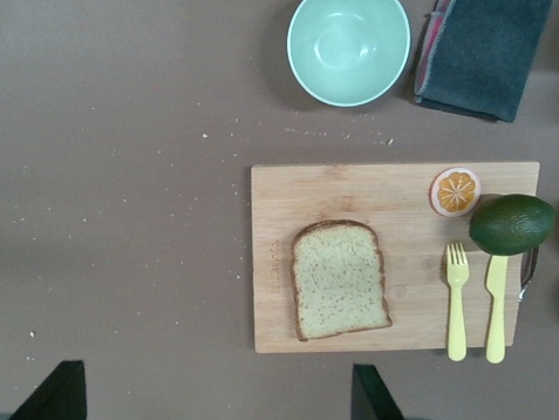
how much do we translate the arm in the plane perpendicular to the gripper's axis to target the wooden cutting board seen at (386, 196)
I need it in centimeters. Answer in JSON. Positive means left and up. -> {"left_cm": -16.8, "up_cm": 3.3}
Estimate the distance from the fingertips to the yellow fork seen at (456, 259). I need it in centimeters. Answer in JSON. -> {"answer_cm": 44.8}
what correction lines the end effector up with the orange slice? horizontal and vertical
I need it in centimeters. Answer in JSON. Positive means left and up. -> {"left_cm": -24.6, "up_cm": 4.4}
